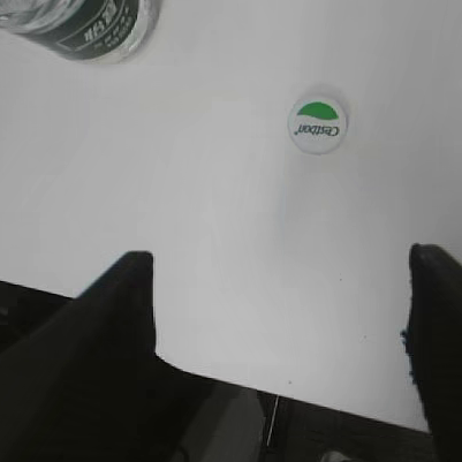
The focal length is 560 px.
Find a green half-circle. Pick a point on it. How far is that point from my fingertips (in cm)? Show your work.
Where the fingertips would meet: pixel (281, 292), depth ≈ 12.1 cm
Green half-circle: pixel (318, 110), depth ≈ 29.6 cm
Forward = object depth − fingertip depth = 29.6 − 12.1 = 17.5 cm
Right of the fingertips ≈ 1.7 cm
Down from the fingertips ≈ -5.9 cm
Distance = √(forward² + right² + down²) = √(17.5² + 1.7² + (-5.9)²) = 18.5 cm
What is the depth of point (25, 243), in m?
0.322
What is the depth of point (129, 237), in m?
0.318
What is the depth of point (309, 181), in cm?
31.0
